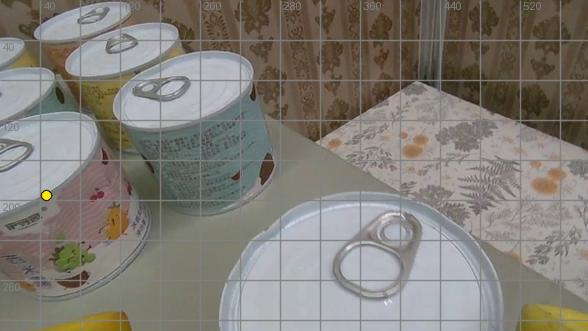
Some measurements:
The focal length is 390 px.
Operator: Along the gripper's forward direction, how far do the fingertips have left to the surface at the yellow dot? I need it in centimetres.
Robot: About 7.0 centimetres.
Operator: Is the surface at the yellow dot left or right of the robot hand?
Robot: Left.
